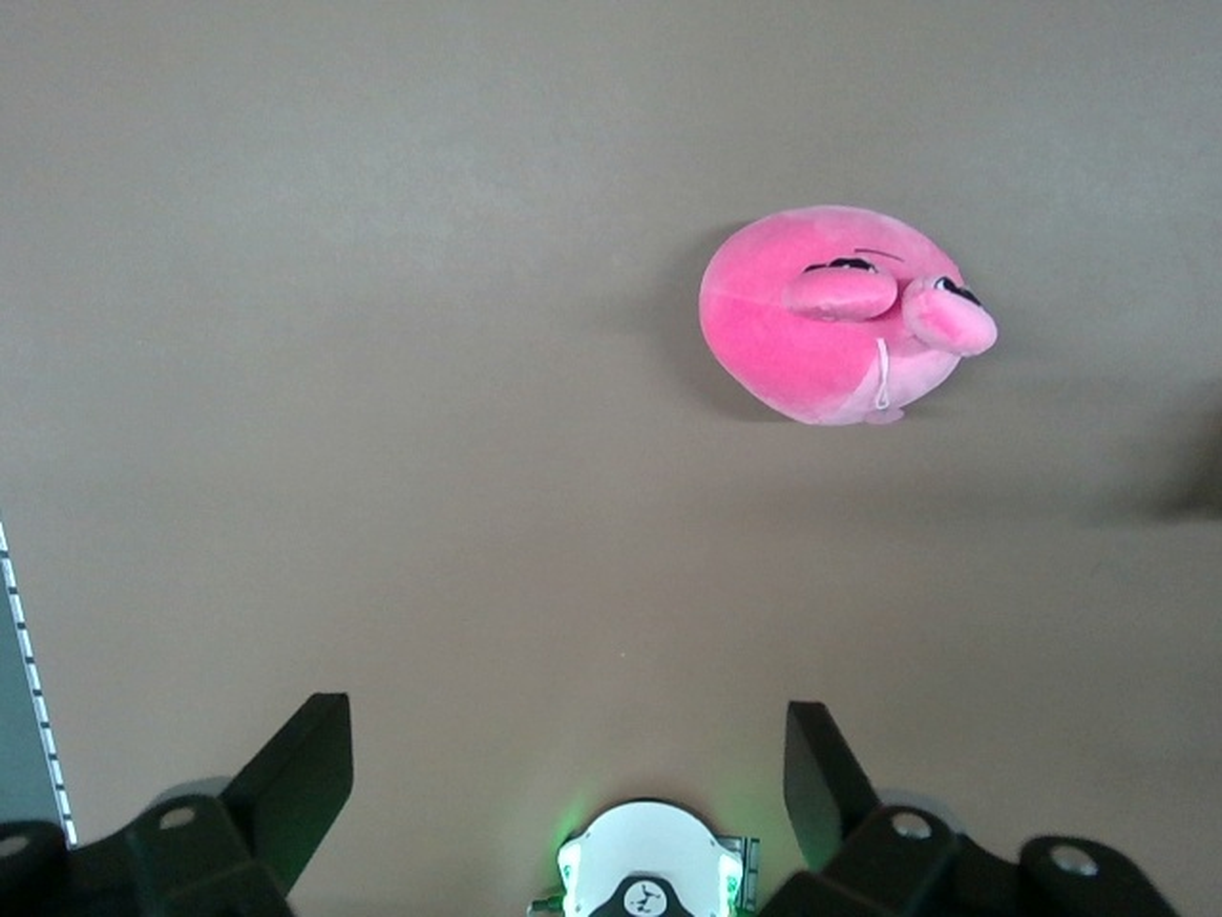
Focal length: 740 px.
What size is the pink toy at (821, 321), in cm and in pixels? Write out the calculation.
Actual span ≈ 15.6 cm
Opposite edges: (744, 383), (927, 239)
Span in pixels = √((927 − 744)² + (383 − 239)²) = 233 px
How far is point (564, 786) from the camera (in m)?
0.731
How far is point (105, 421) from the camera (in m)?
0.689
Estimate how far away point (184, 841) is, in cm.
10.2
